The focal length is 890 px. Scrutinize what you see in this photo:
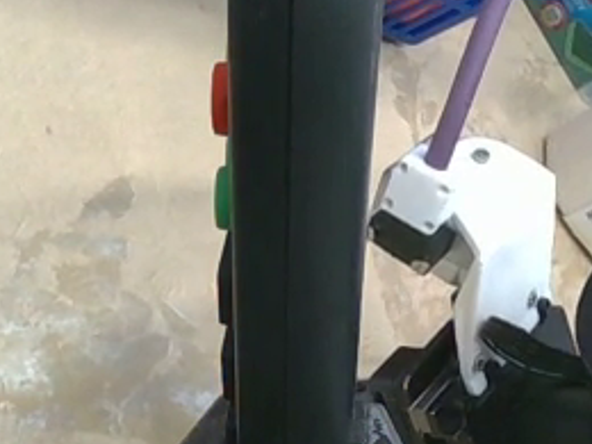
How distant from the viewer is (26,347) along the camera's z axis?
1.019ft

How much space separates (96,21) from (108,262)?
4.54 inches

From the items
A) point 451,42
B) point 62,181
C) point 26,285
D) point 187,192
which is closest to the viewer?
point 26,285

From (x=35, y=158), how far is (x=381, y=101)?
24.8 cm

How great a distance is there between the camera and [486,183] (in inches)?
10.86

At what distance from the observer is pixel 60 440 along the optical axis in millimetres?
304

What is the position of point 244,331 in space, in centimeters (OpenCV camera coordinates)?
(-0.5, 1.1, 9.3)

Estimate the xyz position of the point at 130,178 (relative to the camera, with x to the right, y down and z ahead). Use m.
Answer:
(-0.068, -0.018, 0.375)

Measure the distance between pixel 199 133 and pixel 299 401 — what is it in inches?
12.92

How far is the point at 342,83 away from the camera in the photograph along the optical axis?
80mm

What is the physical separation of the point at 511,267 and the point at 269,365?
0.640 ft

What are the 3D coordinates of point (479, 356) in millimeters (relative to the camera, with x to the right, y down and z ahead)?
(58, 43, 278)

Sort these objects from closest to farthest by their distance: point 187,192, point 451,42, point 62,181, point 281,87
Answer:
point 281,87 → point 62,181 → point 187,192 → point 451,42

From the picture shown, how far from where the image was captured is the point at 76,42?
0.39 meters

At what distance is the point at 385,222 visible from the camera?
10.66 inches

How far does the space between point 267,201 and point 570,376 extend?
8.93 inches

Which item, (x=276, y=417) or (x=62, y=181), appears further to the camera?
(x=62, y=181)

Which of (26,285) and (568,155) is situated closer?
(26,285)

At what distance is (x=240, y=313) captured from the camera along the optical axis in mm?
92

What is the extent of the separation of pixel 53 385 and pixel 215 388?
0.234 feet

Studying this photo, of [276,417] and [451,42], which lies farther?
[451,42]

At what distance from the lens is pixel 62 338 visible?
32.2cm

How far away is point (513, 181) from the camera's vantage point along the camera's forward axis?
0.28 meters
